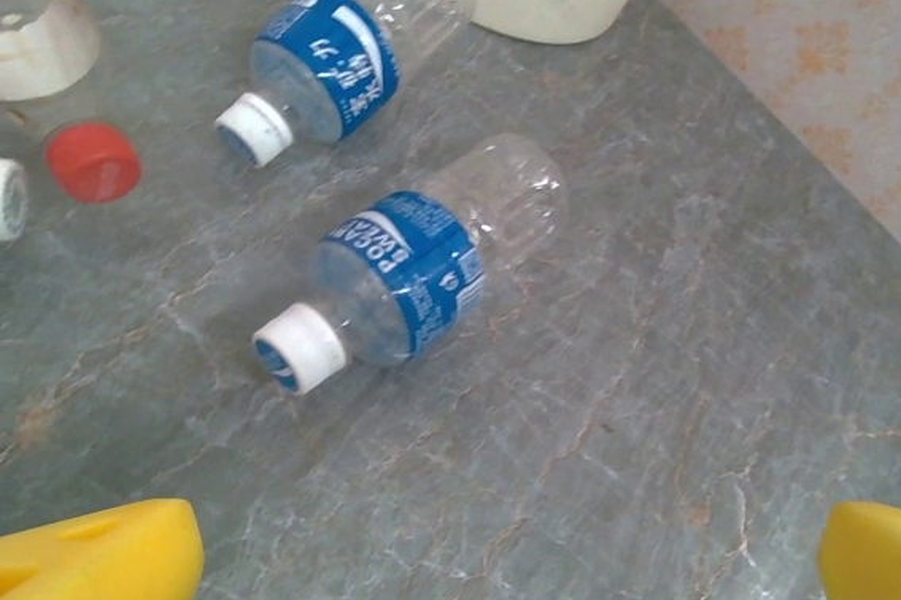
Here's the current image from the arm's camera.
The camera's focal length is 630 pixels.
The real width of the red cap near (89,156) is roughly 2.9 cm.
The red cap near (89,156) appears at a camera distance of 23.6 cm.
